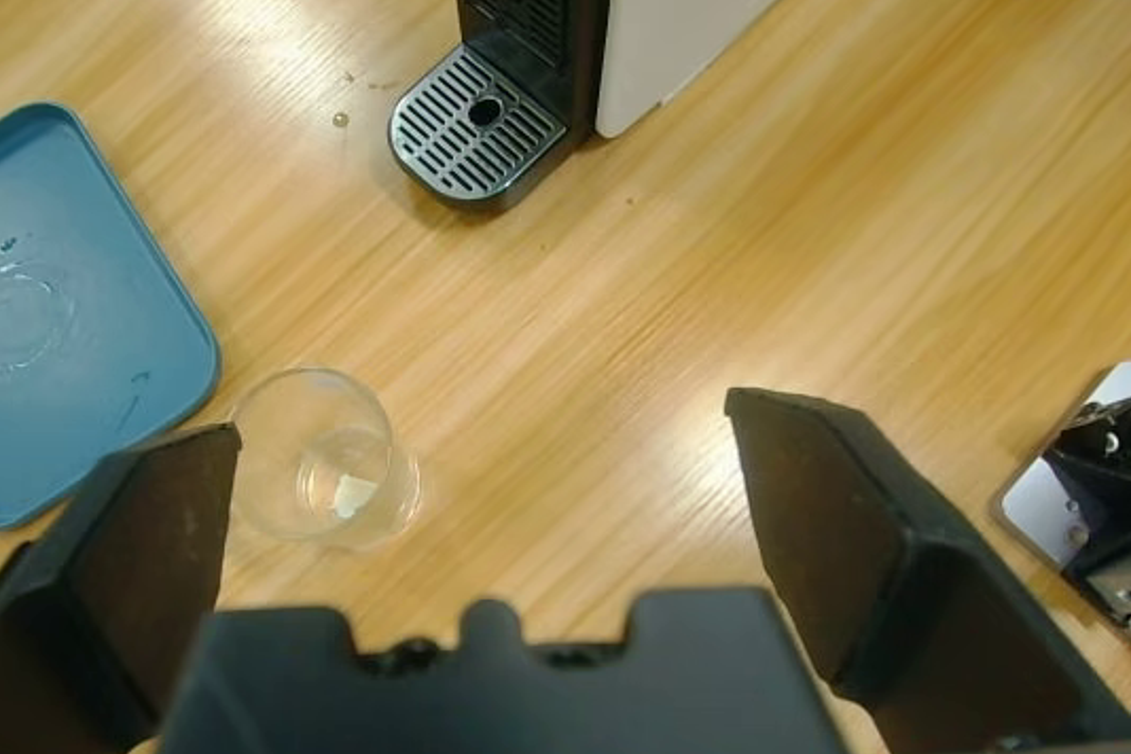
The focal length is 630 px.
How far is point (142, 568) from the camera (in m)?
0.088
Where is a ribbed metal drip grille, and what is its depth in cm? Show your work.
Pixel: (467, 159)
Edges: (421, 177), (513, 86)
Size in the image = sqrt((513 - 421)^2 + (177 - 86)^2) = 129 px
Actual size: about 7.2 cm
Depth = focal length * actual size / size in the image = 630 * 7.2 / 129 = 35.2 cm
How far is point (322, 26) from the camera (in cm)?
39.4
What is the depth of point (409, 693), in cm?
5.1
